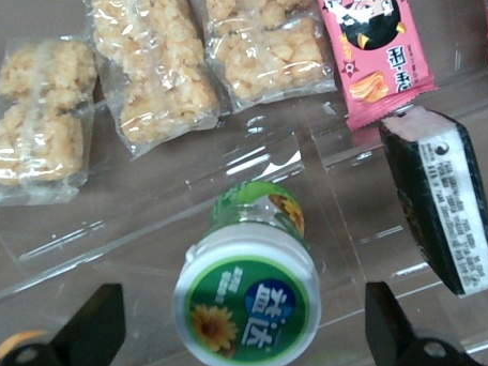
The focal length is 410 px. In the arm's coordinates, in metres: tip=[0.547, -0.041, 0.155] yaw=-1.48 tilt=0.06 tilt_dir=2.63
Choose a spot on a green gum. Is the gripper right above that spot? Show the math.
Green gum: at (245, 299)
Where the gripper would land: (248, 286)
Gap right in the picture ≈ 0.000 m
Gap up in the picture ≈ -0.001 m
Picture right, in the arm's axes = (cos(yaw), sin(yaw)) = (cos(-1.48), sin(-1.48)) = (0.091, -0.996)
Picture up, in the arm's axes = (-sin(yaw), cos(yaw)) = (0.996, 0.091)
Move = gap right × picture right + gap up × picture up = 0.000 × (0.091, -0.996) + (-0.001) × (0.996, 0.091) = (-0.001, 0.000) m
Target = tip + move = (0.547, -0.041) + (-0.001, 0.000) = (0.546, -0.041) m
Distance to move = √((-0.001)² + 0.000²) = 0.001 m
Lined up (within 0.02 m)? 0.001 < 0.02, so yes
